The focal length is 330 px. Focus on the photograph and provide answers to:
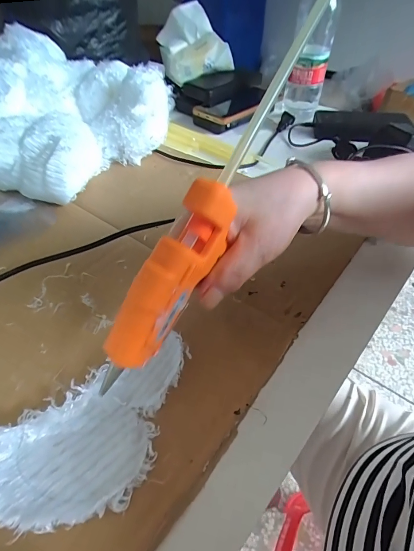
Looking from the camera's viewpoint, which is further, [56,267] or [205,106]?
[205,106]

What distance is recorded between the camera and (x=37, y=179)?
0.39 metres

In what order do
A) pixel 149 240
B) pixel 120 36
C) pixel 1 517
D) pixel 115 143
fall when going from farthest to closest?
pixel 120 36, pixel 115 143, pixel 149 240, pixel 1 517

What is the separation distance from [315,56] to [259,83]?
0.15 m

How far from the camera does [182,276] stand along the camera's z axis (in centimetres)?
17.5

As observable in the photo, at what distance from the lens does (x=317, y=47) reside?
51.4 cm

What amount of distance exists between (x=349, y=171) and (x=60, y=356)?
269 millimetres

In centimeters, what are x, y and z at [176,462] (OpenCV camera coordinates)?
(-2.0, 12.2, 21.3)

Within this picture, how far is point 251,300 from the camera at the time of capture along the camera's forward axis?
31.0cm

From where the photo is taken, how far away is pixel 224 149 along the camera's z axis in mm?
504

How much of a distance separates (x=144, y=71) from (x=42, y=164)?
0.21 meters

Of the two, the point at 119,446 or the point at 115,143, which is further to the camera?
the point at 115,143

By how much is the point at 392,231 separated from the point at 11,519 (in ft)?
1.11

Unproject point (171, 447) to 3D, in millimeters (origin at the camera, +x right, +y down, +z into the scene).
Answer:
(-24, 115, 218)

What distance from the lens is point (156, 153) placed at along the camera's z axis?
509 millimetres

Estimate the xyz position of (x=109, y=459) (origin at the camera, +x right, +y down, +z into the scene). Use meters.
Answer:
(-0.063, 0.118, 0.210)

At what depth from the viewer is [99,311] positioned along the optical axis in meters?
0.30

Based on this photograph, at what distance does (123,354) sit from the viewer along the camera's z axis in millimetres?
181

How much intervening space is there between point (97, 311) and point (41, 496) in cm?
14.2

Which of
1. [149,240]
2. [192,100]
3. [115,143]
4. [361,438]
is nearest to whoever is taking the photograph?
[149,240]

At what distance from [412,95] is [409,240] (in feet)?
8.19

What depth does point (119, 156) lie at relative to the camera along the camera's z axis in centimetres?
48.4

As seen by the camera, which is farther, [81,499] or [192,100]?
[192,100]
